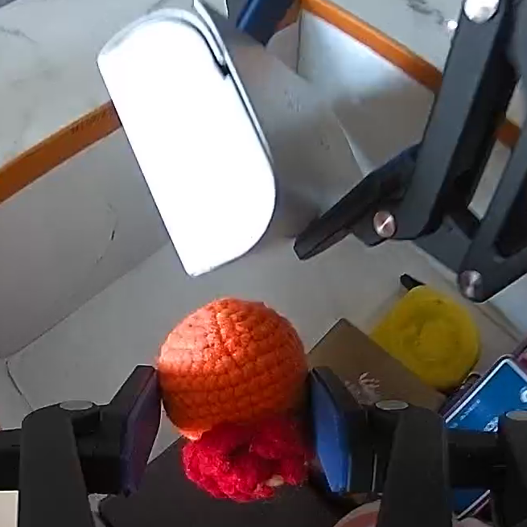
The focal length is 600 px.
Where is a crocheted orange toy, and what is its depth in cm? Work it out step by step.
Pixel: (233, 362)
Edges: (164, 409), (304, 389)
Apparent span = sqrt((304 - 164)^2 + (409 - 389)^2) = 141 px
Physical span: about 3.1 cm
Distance from the camera = focal length * physical span / apparent span = 600 * 3.1 / 141 = 13.2 cm
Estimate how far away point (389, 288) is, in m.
0.256
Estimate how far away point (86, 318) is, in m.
0.248
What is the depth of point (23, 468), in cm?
7.9
